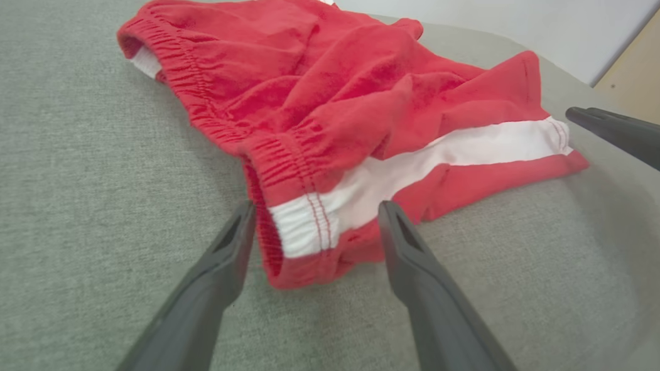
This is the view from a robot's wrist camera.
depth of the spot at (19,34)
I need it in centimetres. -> 19.4cm.
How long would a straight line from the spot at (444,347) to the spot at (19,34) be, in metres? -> 0.304m.
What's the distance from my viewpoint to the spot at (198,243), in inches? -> 5.2in.
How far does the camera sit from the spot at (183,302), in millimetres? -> 67mm.
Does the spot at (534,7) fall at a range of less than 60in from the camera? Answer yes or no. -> Yes.
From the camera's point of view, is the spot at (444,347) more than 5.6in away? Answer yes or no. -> No.
